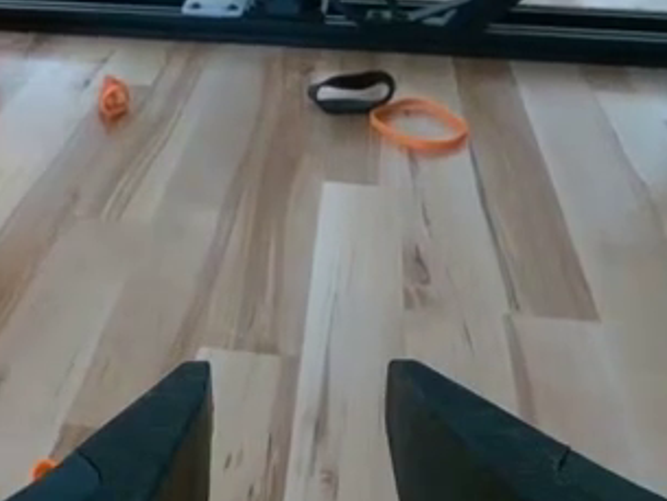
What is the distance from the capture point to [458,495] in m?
0.081

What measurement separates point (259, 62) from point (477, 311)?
30.0cm

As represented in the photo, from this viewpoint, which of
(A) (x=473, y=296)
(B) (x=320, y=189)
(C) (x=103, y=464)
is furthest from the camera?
(B) (x=320, y=189)

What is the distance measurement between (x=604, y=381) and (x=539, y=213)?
0.407 ft

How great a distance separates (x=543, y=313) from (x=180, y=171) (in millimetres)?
214

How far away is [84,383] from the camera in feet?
0.910

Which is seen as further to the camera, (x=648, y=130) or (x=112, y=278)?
(x=648, y=130)

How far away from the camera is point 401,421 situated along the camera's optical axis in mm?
98

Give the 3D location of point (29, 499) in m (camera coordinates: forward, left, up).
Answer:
(0.060, 0.027, -0.022)

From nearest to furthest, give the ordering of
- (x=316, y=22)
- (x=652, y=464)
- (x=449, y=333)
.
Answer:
1. (x=652, y=464)
2. (x=449, y=333)
3. (x=316, y=22)

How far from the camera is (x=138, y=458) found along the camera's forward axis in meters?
0.069

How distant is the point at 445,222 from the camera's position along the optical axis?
39.0 cm

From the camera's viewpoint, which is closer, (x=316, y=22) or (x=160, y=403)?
(x=160, y=403)

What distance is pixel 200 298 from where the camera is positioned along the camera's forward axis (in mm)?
325

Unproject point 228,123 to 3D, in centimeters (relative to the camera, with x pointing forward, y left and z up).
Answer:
(46.5, 7.0, 8.3)

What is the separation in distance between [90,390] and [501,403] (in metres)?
0.165

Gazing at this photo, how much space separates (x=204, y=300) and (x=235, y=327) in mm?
23

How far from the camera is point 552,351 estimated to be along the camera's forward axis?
12.45 inches

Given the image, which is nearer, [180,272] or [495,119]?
[180,272]

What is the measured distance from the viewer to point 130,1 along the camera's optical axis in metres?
0.607

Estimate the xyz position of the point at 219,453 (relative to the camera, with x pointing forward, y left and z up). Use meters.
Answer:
(0.257, 0.042, -0.075)

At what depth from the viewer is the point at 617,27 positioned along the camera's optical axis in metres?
0.599

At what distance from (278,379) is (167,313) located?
6.3 cm
